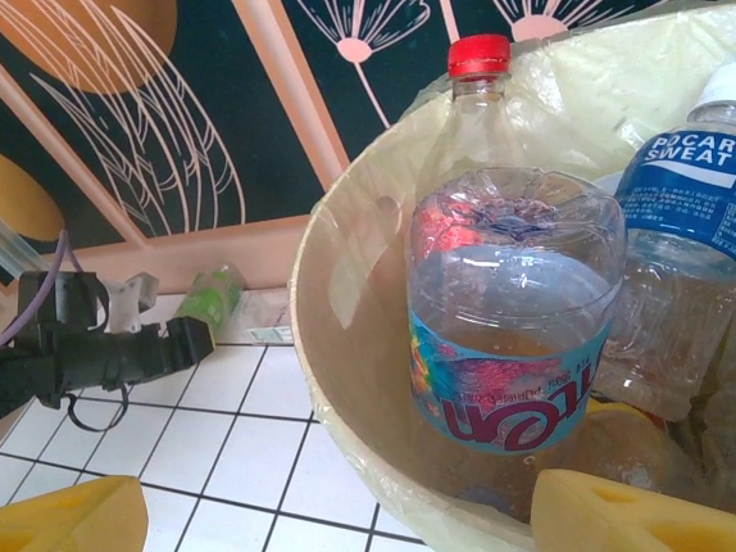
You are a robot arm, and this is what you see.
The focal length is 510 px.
With the blue-label bottle at column 685, row 243 as the reference, the red-cap bottle at column 475, row 126 lies to the left in the picture.
Toward the red-cap bottle at column 475, row 126, the blue-label bottle at column 685, row 243 must move in the image in this vertical direction: up.
